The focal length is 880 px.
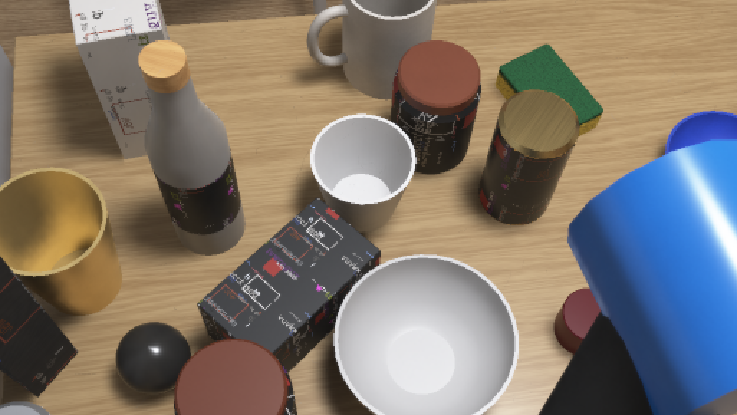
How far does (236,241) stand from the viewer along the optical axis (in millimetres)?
771

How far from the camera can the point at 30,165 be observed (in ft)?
2.645

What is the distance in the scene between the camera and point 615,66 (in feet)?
2.890

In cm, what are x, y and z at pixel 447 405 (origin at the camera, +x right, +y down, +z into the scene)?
(6.4, 16.0, 69.7)

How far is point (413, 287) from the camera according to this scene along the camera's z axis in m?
0.730

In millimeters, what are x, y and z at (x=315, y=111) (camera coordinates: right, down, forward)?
(-50, -91, 844)

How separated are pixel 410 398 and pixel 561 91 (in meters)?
0.328

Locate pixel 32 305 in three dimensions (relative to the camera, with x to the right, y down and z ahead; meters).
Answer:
(-0.235, 0.069, 0.626)

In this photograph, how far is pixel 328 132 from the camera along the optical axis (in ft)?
2.453

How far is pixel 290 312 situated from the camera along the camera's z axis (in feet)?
2.194

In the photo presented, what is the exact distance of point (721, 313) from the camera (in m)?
0.229

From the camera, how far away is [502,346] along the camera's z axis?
27.43 inches

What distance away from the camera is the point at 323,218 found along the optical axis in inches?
27.88
